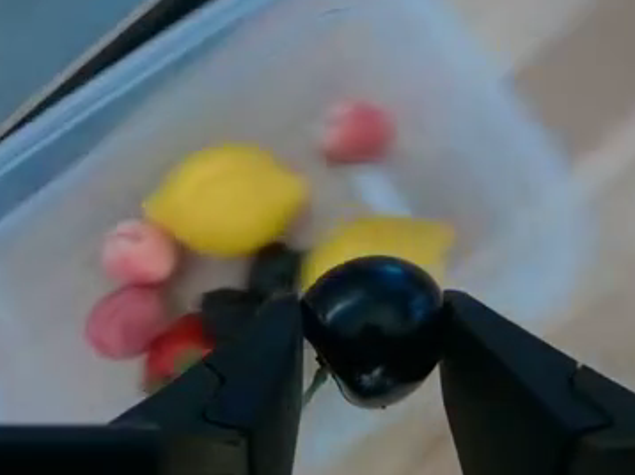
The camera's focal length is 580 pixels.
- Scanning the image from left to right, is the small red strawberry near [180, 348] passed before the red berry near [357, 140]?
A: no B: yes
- B
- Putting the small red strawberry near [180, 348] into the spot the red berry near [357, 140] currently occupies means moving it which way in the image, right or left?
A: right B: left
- A
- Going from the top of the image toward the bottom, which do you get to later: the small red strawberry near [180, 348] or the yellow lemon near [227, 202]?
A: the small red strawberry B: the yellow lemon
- A
